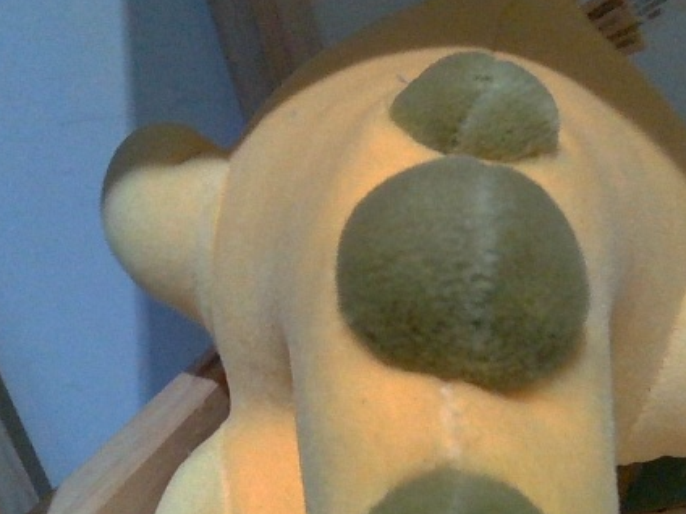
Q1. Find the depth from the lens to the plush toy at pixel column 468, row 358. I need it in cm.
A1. 5.6 centimetres

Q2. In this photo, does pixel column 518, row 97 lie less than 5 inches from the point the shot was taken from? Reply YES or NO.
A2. YES

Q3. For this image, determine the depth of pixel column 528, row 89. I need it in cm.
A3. 7.1 centimetres

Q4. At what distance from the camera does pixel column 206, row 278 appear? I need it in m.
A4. 0.131 metres

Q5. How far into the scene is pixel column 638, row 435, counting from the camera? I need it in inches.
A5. 4.7 inches

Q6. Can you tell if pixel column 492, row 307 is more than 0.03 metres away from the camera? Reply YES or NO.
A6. YES

